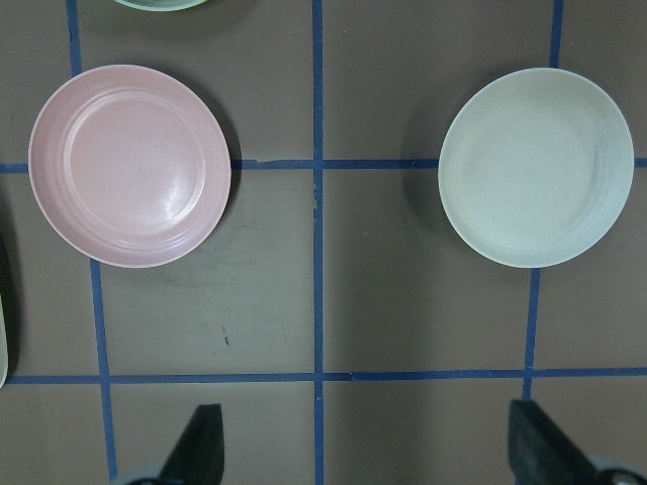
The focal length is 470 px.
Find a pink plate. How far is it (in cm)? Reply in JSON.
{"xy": [129, 164], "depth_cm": 48.8}
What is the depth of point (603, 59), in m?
0.482
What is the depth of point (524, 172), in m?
0.495
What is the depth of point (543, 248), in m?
0.505
